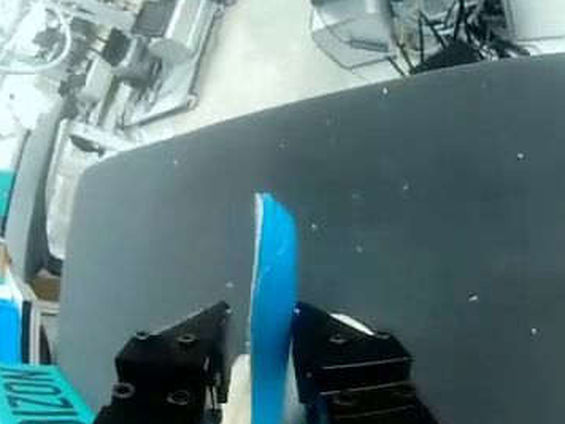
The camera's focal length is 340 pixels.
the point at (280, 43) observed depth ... 1424 millimeters
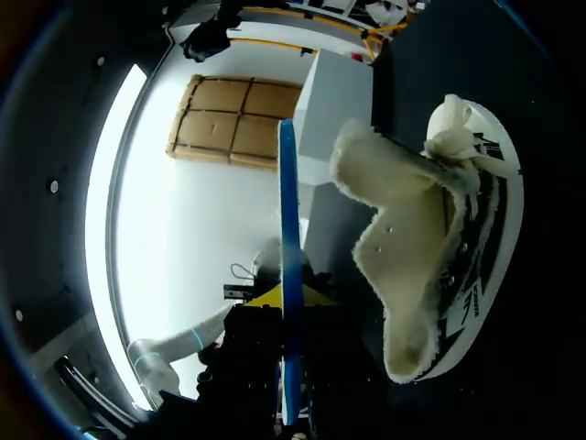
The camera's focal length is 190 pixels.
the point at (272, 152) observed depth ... 1393 millimeters
